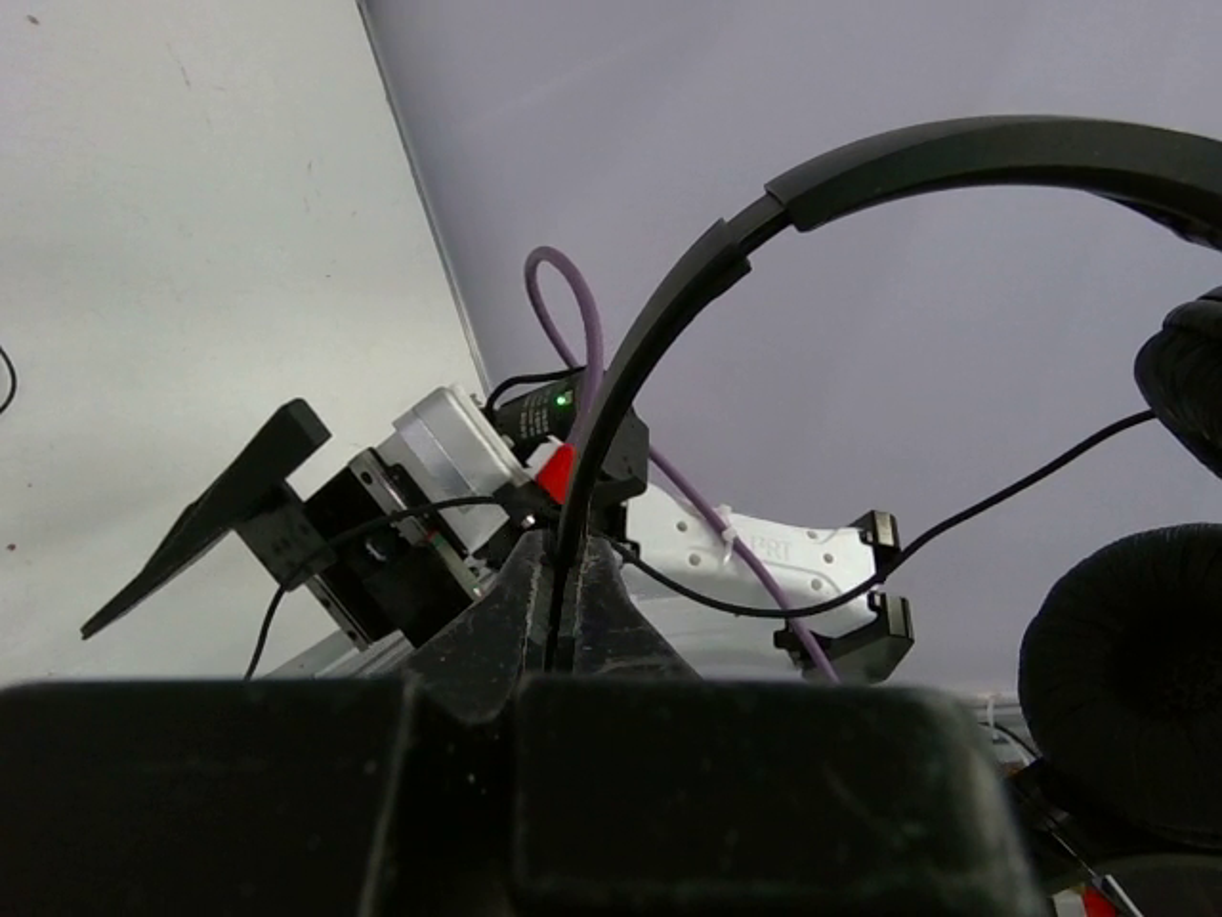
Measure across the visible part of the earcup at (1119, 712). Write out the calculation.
Actual size ≈ 5.8 cm
Edges: (1119, 541), (1119, 818)
Apparent size = 818 − 541 = 277 px
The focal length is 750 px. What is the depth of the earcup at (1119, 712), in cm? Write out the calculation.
Depth = focal length × actual size / apparent size = 750 × 5.8 / 277 = 15.7 cm
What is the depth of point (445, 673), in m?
0.08
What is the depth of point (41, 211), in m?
0.48
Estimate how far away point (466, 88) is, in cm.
87.8
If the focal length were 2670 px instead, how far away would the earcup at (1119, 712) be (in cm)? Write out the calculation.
Depth = focal length × actual size / apparent size = 2670 × 5.8 / 277 = 55.9 cm
